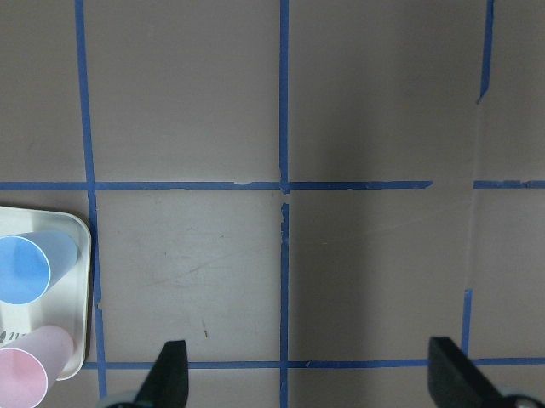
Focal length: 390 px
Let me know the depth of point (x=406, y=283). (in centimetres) Roughly 51.2 cm.
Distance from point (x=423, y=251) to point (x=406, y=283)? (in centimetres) Roughly 4.8 cm in a straight line.
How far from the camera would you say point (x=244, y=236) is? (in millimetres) 500 mm from the camera.
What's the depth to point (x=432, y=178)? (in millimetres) 494 mm, roughly.
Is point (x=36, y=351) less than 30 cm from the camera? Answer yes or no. no
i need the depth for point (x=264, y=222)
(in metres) Somewhere near 0.498 m.
